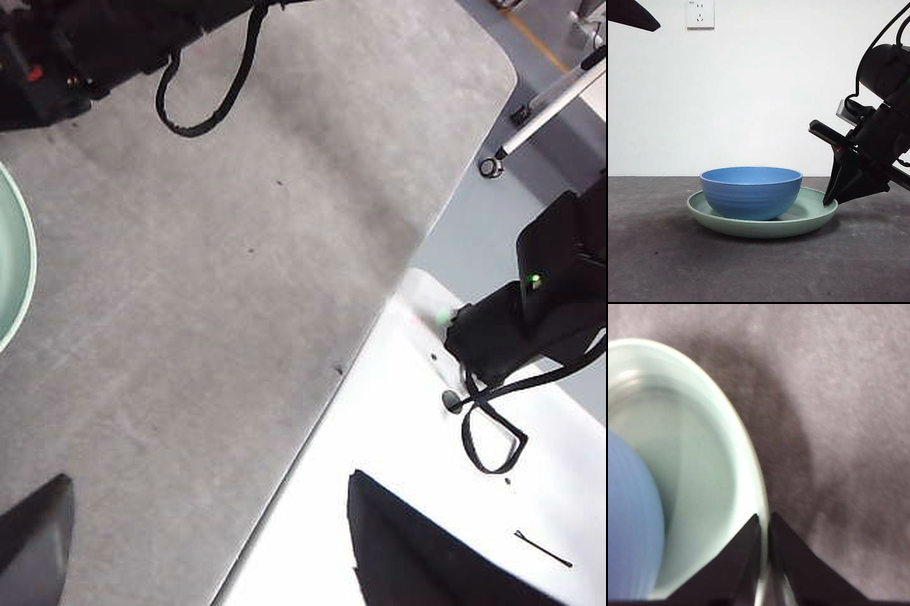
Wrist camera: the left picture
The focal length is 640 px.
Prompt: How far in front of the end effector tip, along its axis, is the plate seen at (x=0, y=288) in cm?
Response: 20.9

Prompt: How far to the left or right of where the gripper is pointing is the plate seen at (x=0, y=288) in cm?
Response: left 10.9

